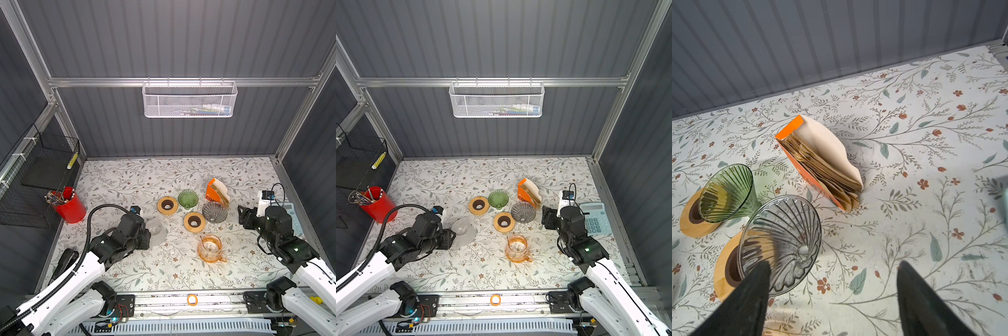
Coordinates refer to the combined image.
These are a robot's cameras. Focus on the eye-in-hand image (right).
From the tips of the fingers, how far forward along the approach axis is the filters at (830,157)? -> 8.8 inches
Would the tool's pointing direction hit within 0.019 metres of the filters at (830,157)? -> No
